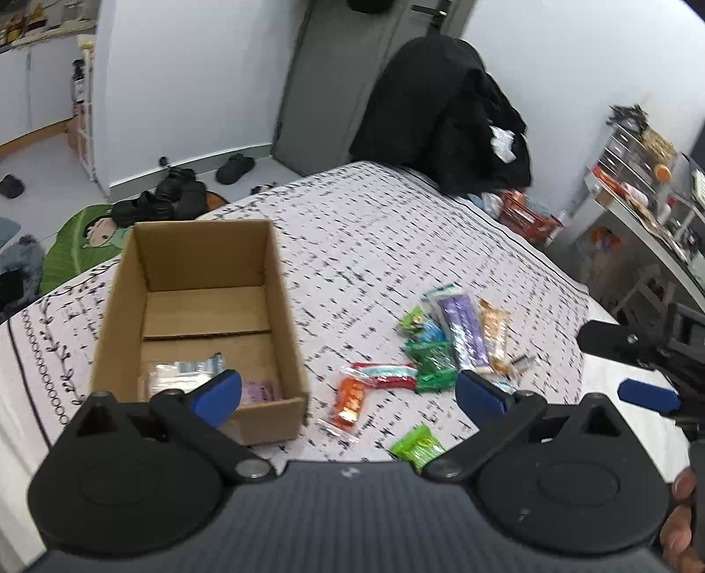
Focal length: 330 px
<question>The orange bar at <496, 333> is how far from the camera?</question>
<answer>about 15.0 inches</answer>
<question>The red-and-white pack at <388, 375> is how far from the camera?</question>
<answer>about 12.7 inches</answer>
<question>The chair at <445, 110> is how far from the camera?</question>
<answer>about 23.7 inches</answer>
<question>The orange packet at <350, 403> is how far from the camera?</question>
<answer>about 11.1 inches</answer>
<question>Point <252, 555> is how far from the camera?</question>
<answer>about 1.4 inches</answer>
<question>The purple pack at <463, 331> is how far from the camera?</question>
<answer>about 14.3 inches</answer>
